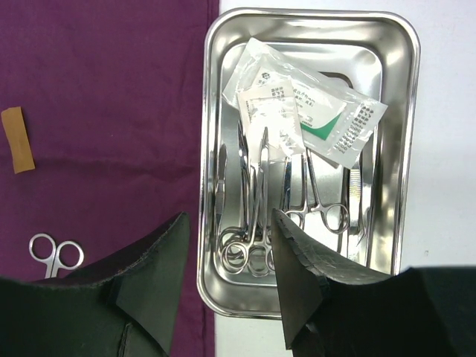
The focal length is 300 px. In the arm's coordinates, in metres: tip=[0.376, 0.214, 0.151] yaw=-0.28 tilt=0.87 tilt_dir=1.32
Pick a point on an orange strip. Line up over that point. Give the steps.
Orange strip: pixel (12, 118)
Going straight down, the gripper lands at: (239, 200)
Gap right in the image ≈ -0.209 m
Gap up in the image ≈ 0.079 m
Image right, in the arm's axes = (cos(yaw), sin(yaw)) = (cos(-0.28), sin(-0.28)) = (0.961, -0.276)
Image up, in the arm's axes = (-sin(yaw), cos(yaw)) = (0.276, 0.961)
Move = gap right × image right + gap up × image up = -0.209 × (0.961, -0.276) + 0.079 × (0.276, 0.961) = (-0.179, 0.134) m
Goal = tip + move = (0.376, 0.214) + (-0.179, 0.134) = (0.197, 0.348) m
Length of the move = √((-0.179)² + 0.134²) = 0.224 m
Already lined up (within 0.02 m)? 0.224 ≥ 0.02, so no
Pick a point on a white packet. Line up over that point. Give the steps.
White packet: pixel (266, 105)
Going straight down, the gripper lands at: (239, 200)
Gap right in the image ≈ 0.025 m
Gap up in the image ≈ 0.083 m
Image right, in the arm's axes = (cos(yaw), sin(yaw)) = (cos(-0.28), sin(-0.28)) = (0.961, -0.276)
Image up, in the arm's axes = (-sin(yaw), cos(yaw)) = (0.276, 0.961)
Move = gap right × image right + gap up × image up = 0.025 × (0.961, -0.276) + 0.083 × (0.276, 0.961) = (0.047, 0.073) m
Goal = tip + move = (0.376, 0.214) + (0.047, 0.073) = (0.423, 0.287) m
Length of the move = √(0.047² + 0.073²) = 0.087 m
Already lined up (within 0.02 m)? 0.087 ≥ 0.02, so no
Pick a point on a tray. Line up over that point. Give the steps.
Tray: pixel (366, 50)
Going straight down, the gripper lands at: (239, 200)
Gap right in the image ≈ 0.114 m
Gap up in the image ≈ 0.132 m
Image right, in the arm's axes = (cos(yaw), sin(yaw)) = (cos(-0.28), sin(-0.28)) = (0.961, -0.276)
Image up, in the arm's axes = (-sin(yaw), cos(yaw)) = (0.276, 0.961)
Move = gap right × image right + gap up × image up = 0.114 × (0.961, -0.276) + 0.132 × (0.276, 0.961) = (0.146, 0.095) m
Goal = tip + move = (0.376, 0.214) + (0.146, 0.095) = (0.522, 0.309) m
Length of the move = √(0.146² + 0.095²) = 0.174 m
Already lined up (within 0.02 m)? 0.174 ≥ 0.02, so no
